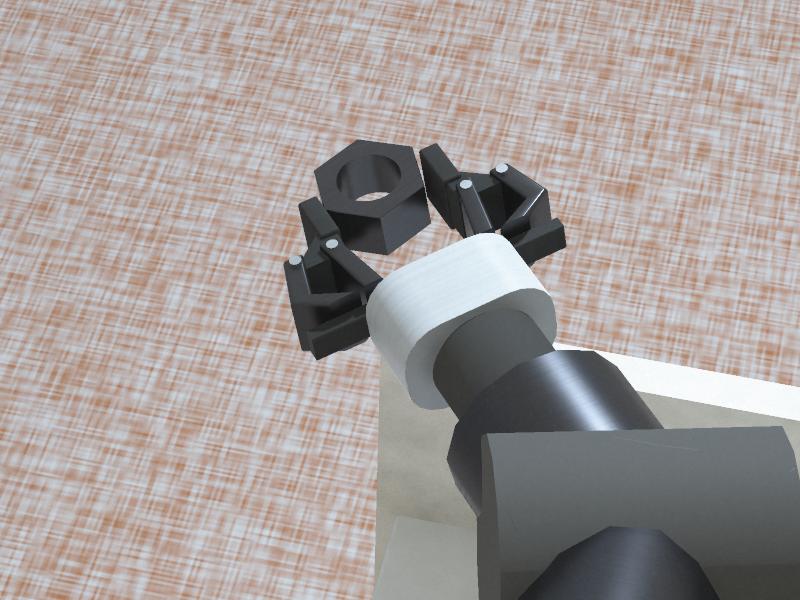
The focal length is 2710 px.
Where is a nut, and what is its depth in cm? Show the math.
Pixel: (368, 176)
Opposite edges: (350, 144), (404, 242)
Size in the image = sqrt((404 - 350)^2 + (242 - 144)^2) = 112 px
True size ≈ 4.4 cm
Distance = focal length * true size / size in the image = 2710 * 4.4 / 112 = 106.5 cm
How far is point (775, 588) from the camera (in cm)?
85.3
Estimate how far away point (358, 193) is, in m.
1.04
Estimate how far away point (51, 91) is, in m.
2.46
